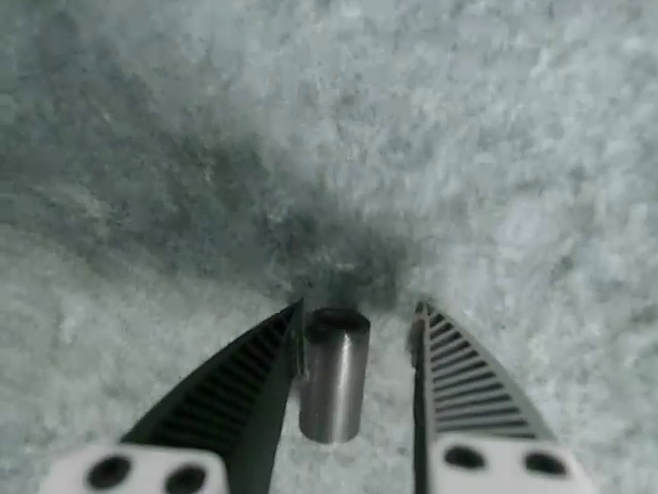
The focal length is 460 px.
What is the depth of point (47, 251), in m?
0.133
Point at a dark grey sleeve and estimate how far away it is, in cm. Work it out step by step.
Position in the image: (334, 376)
Edge pixels: (305, 372), (364, 379)
Size in the image = sqrt((364 - 305)^2 + (379 - 372)^2) = 59 px
Actual size: about 1.5 cm
Depth = focal length * actual size / size in the image = 460 * 1.5 / 59 = 11.7 cm
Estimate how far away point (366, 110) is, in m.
0.120
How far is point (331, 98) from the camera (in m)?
0.120
